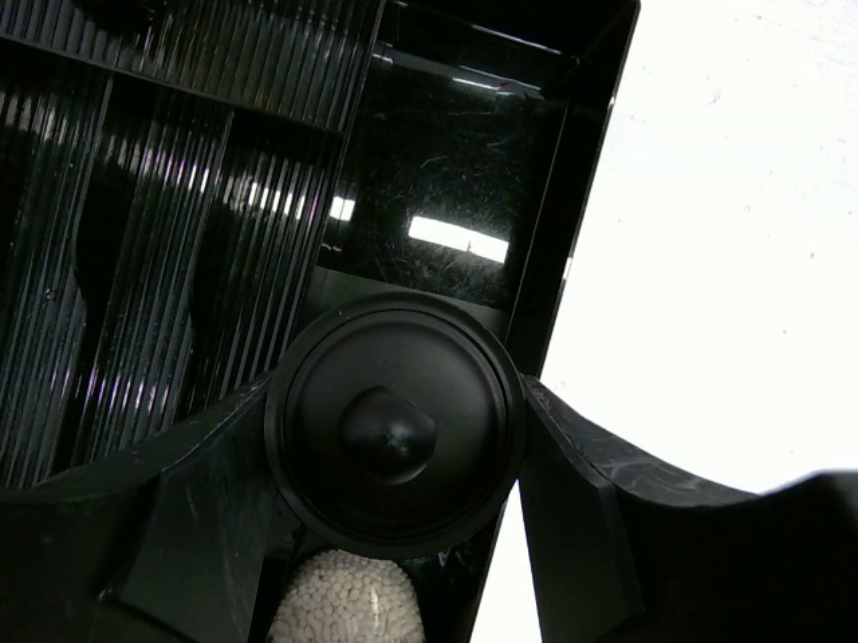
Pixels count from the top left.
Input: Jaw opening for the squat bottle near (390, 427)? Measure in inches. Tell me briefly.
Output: The squat bottle near (390, 427) is approximately 2.3 in in width.
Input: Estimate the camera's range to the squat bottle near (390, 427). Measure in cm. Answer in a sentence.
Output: The camera sees the squat bottle near (390, 427) at a depth of 10.7 cm.
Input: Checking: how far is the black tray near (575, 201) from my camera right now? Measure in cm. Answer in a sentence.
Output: The estimated depth of the black tray near (575, 201) from the camera is 19.2 cm.
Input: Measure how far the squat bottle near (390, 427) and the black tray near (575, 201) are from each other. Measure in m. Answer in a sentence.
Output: Taking depth into account, the squat bottle near (390, 427) and the black tray near (575, 201) are 0.125 m apart.
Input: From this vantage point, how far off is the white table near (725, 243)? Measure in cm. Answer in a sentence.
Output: The white table near (725, 243) lies at roughly 24.7 cm from the camera.
